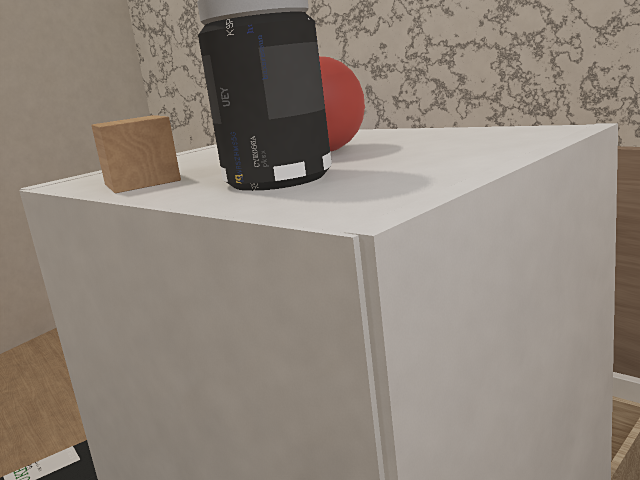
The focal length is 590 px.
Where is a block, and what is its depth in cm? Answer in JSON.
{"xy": [136, 153], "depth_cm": 40.9}
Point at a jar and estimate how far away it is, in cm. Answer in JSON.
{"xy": [264, 92], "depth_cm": 33.2}
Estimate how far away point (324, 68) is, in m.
0.429
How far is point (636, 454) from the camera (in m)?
0.674
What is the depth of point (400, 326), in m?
0.257
